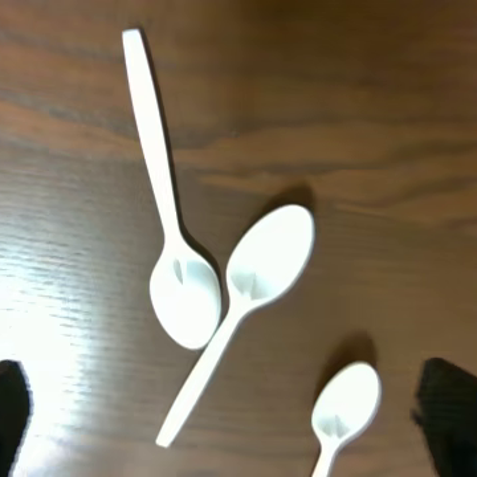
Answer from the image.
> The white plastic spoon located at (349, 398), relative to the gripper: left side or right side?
Should be right.
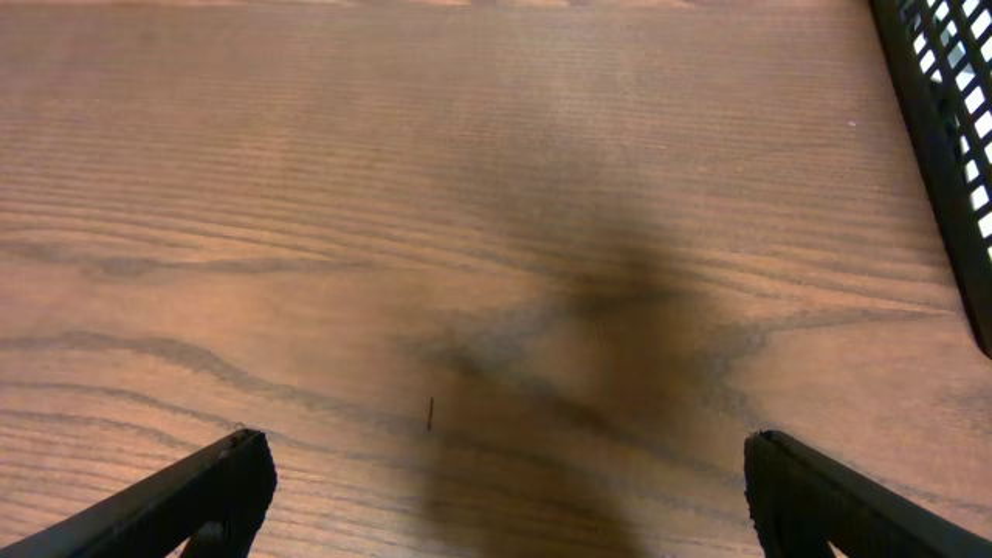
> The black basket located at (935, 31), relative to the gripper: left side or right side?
Should be right.
